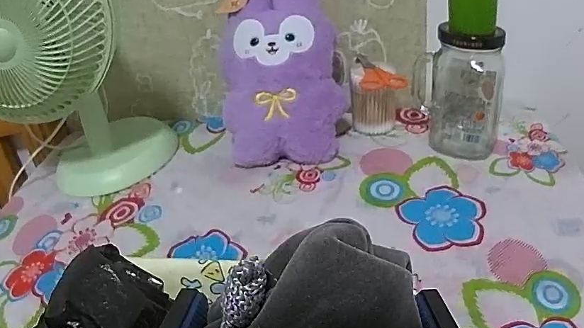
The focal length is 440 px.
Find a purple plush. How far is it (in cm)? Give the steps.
Location: (285, 103)
Edge pixels: (224, 76), (331, 68)
Apparent size = sqrt((331 - 224)^2 + (76 - 68)^2) = 107 px
Physical size ≈ 12.2 cm
Distance from the camera = focal length * physical size / apparent size = 440 * 12.2 / 107 = 50.2 cm
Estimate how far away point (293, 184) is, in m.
0.462
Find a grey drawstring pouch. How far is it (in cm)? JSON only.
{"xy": [325, 327], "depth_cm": 9.4}
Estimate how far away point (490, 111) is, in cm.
42.7
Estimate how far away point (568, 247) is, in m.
0.339
